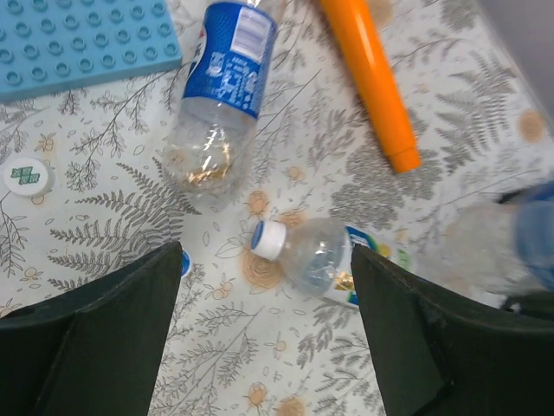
If this image were projected onto a thin screen and watched from in front of the screen, would the orange stick seen at x=349, y=16 appear to the left or right of the labelled bottle seen at x=209, y=151? right
Suppose a coordinate system puts the orange stick seen at x=349, y=16 at a higher x than the labelled bottle seen at x=209, y=151. Toward which image side, left or right, does x increase? right
